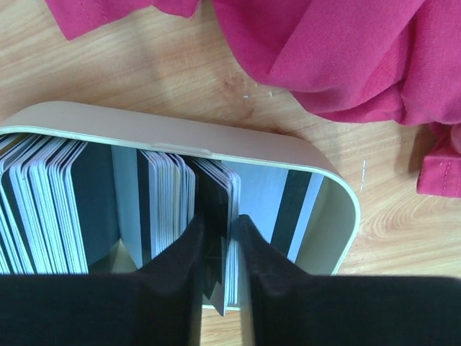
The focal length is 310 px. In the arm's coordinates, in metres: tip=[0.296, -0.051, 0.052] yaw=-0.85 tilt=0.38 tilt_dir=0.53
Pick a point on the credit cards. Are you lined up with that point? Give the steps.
Credit cards: at (24, 209)
Where the gripper would land: (221, 172)
Offset right in the image ≈ -0.080 m
Offset up in the image ≈ 0.017 m, after correcting for the viewing angle (in raw pixels, the point is below the landing spot)
Image right, in the arm's axes = (cos(yaw), sin(yaw)) = (cos(-0.85), sin(-0.85)) = (0.660, -0.751)
Image up, in the arm's axes = (-sin(yaw), cos(yaw)) = (0.751, 0.660)
Move = offset right × image right + offset up × image up = -0.080 × (0.660, -0.751) + 0.017 × (0.751, 0.660) = (-0.040, 0.071) m
Target = tip + move = (0.296, -0.051) + (-0.040, 0.071) = (0.256, 0.020) m
Distance to move = √((-0.040)² + 0.071²) = 0.081 m
Lined up (within 0.02 m)? 0.081 ≥ 0.02, so no
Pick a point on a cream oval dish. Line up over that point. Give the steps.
Cream oval dish: at (153, 130)
Where the gripper would land: (221, 172)
Offset right in the image ≈ -0.032 m
Offset up in the image ≈ 0.038 m
Image right, in the arm's axes = (cos(yaw), sin(yaw)) = (cos(-0.85), sin(-0.85)) = (0.660, -0.751)
Image up, in the arm's axes = (-sin(yaw), cos(yaw)) = (0.751, 0.660)
Move = offset right × image right + offset up × image up = -0.032 × (0.660, -0.751) + 0.038 × (0.751, 0.660) = (0.007, 0.049) m
Target = tip + move = (0.296, -0.051) + (0.007, 0.049) = (0.303, -0.002) m
Distance to move = √(0.007² + 0.049²) = 0.049 m
Lined up already (within 0.02 m)? 0.049 ≥ 0.02, so no
